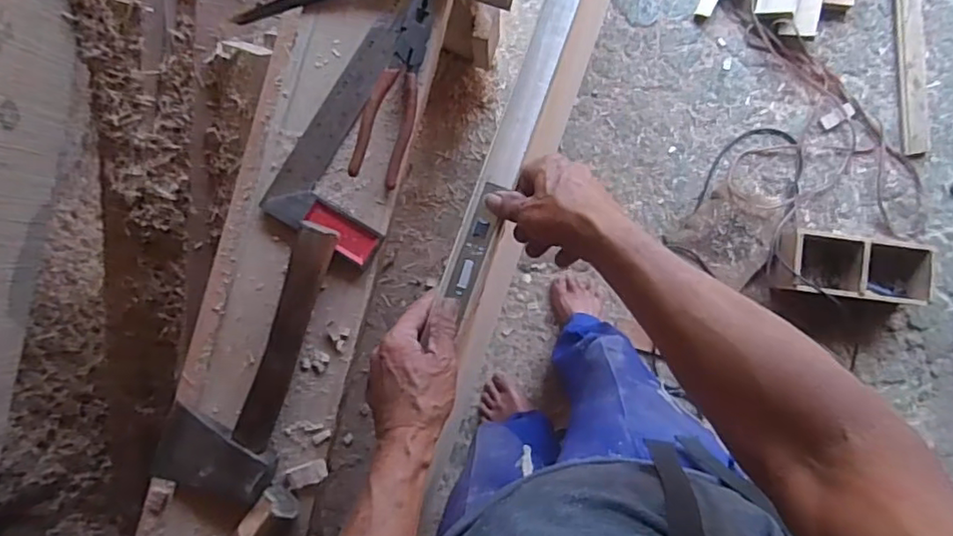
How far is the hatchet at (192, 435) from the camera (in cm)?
58.2
